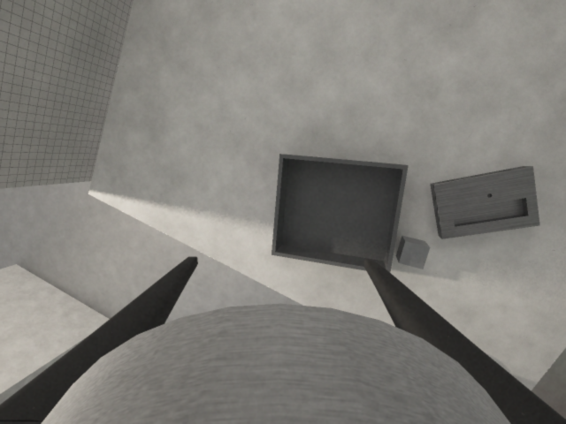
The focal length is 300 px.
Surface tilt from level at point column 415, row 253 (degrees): 0 deg
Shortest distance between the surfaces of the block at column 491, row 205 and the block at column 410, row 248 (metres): 0.019 m
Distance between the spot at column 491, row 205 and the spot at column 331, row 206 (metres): 0.215 m
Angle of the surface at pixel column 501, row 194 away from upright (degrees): 90 deg
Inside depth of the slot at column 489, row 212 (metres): 0.011 m
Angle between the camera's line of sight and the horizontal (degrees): 73 deg
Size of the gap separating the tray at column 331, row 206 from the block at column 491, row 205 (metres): 0.039 m
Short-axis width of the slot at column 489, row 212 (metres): 0.024 m
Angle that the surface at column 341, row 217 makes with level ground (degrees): 0 deg
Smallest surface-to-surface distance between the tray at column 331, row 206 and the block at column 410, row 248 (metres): 0.010 m
